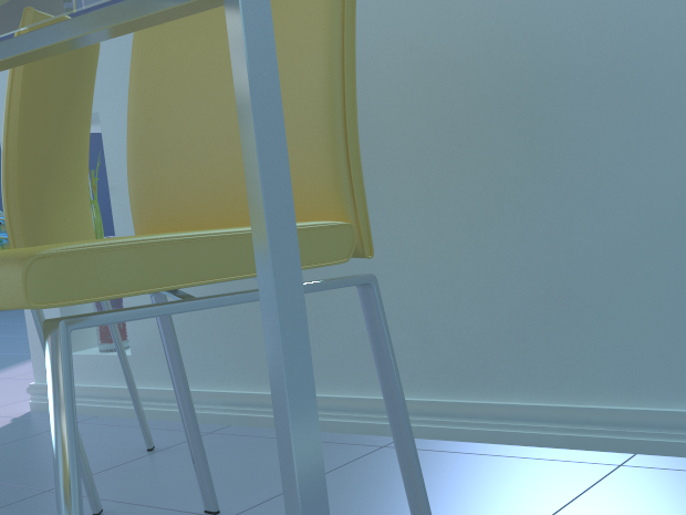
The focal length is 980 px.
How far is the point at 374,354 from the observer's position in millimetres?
1025

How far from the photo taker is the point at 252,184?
0.67m

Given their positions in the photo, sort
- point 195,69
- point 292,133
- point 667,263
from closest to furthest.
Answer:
point 292,133
point 195,69
point 667,263

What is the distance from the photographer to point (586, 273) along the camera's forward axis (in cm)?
138

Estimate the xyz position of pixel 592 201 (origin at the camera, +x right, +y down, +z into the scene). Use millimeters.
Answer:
(344, -78, 1360)

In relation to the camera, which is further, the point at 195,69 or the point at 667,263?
the point at 667,263

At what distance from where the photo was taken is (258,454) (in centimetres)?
158

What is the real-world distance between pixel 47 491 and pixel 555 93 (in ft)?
3.16

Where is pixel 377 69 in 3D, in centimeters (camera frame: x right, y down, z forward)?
(5, -29, 155)

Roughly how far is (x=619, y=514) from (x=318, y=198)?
504 mm

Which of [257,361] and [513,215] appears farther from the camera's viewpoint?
[257,361]

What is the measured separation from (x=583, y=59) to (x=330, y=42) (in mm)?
491

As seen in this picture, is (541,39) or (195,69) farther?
(541,39)

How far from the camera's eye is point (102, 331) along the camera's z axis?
206cm

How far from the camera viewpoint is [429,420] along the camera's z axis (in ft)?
5.09

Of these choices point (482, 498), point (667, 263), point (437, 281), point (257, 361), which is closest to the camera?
point (482, 498)

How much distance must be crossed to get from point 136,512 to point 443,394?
51 cm

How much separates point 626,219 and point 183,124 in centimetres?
61

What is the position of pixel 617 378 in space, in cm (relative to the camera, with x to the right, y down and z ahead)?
(38, 17, 137)

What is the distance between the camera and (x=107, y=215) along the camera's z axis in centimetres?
536

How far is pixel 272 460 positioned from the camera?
60.3 inches

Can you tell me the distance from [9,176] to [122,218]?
25.3 inches

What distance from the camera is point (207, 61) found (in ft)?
3.72
